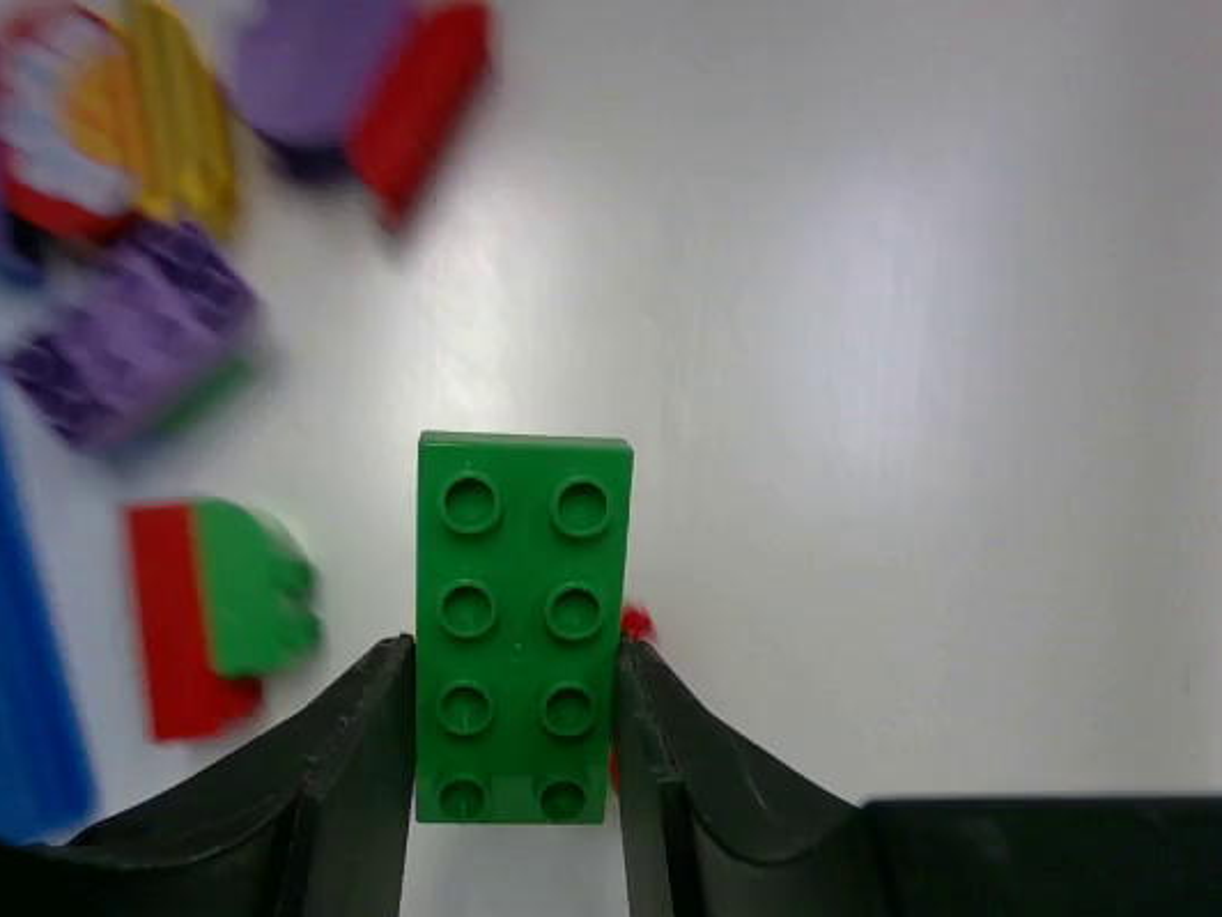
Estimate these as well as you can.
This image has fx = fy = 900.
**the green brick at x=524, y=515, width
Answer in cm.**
3.1 centimetres

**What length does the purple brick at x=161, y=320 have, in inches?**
2.4 inches

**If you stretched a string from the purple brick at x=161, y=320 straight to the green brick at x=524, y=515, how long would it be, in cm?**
14.3 centimetres

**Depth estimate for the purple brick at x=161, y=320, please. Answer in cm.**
22.7 centimetres

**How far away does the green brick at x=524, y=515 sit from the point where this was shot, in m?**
0.134 metres

